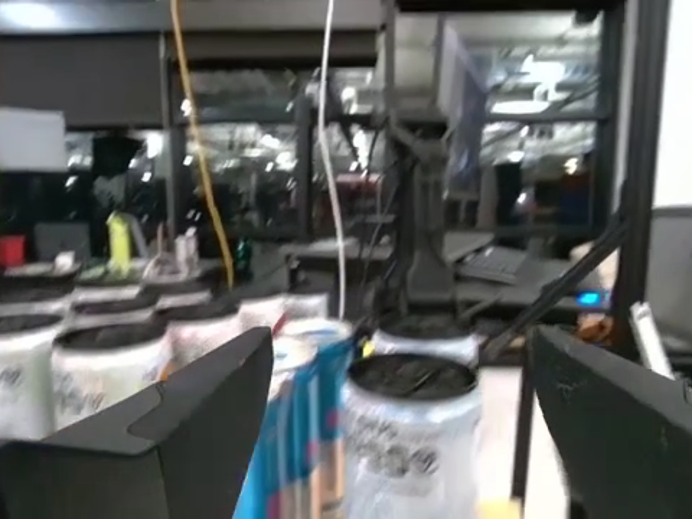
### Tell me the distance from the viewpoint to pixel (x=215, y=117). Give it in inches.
About 134.7 inches.

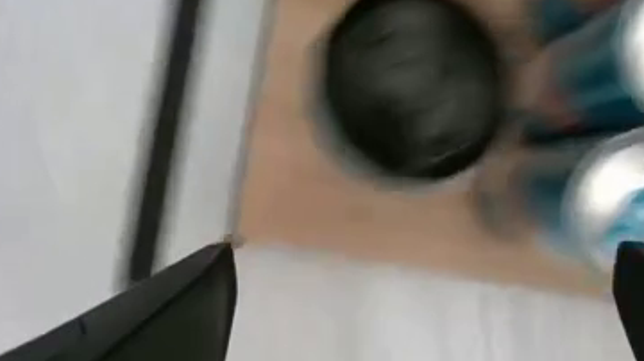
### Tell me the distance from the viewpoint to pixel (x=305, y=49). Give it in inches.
About 12.1 inches.

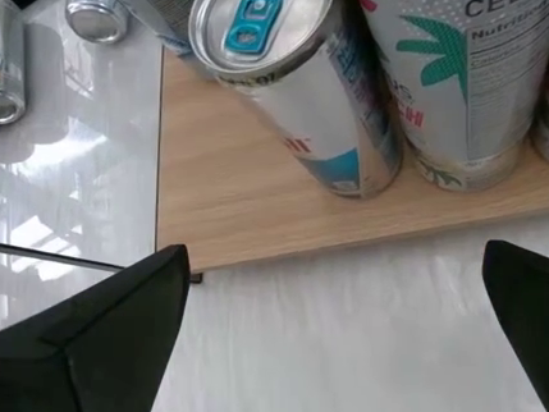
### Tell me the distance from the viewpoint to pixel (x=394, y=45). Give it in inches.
About 4.6 inches.

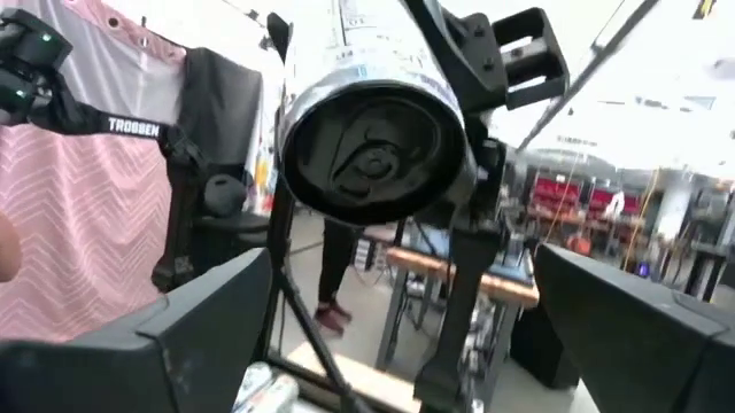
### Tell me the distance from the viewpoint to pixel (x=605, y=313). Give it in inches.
About 3.1 inches.

